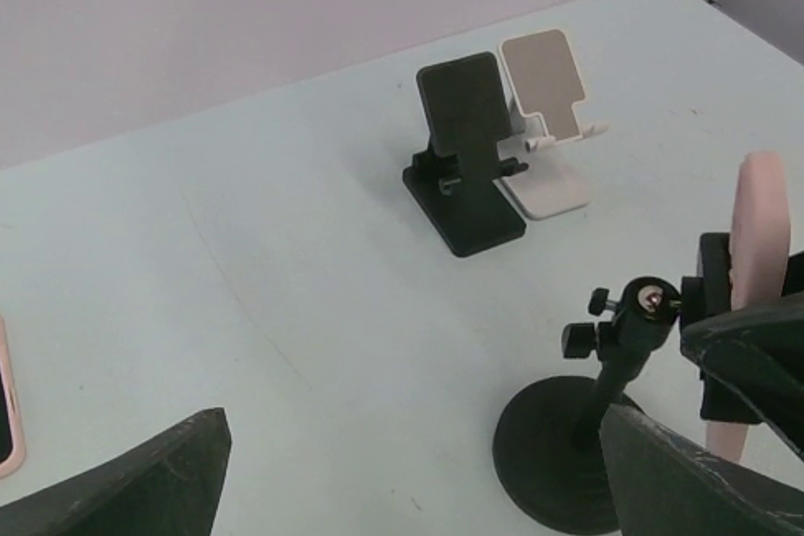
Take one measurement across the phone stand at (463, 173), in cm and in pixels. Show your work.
Physical size ~ 15.0 cm
Opposite edges: (434, 65), (485, 249)
Size in pixels = sqrt((485 - 434)**2 + (249 - 65)**2) = 191 px
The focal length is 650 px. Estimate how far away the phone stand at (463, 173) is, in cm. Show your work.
Depth = focal length * physical size / size in pixels = 650 * 15.0 / 191 = 51.0 cm
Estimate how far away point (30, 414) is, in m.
0.449
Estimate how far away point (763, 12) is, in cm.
81.1
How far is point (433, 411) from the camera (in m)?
0.458
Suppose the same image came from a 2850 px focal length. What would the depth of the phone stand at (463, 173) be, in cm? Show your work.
Depth = focal length * physical size / size in pixels = 2850 * 15.0 / 191 = 223.8 cm
